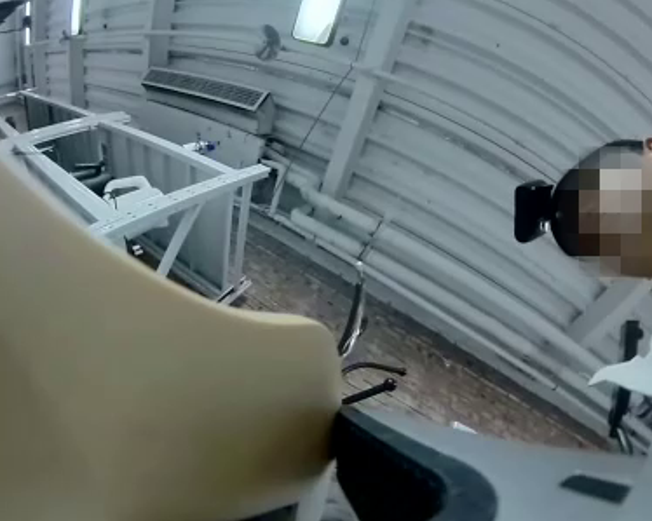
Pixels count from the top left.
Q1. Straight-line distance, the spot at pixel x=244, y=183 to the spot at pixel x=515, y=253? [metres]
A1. ~1.64 meters

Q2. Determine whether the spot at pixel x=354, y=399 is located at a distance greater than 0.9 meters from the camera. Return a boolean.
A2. false

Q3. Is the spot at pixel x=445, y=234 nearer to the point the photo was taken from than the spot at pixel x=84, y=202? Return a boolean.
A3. false

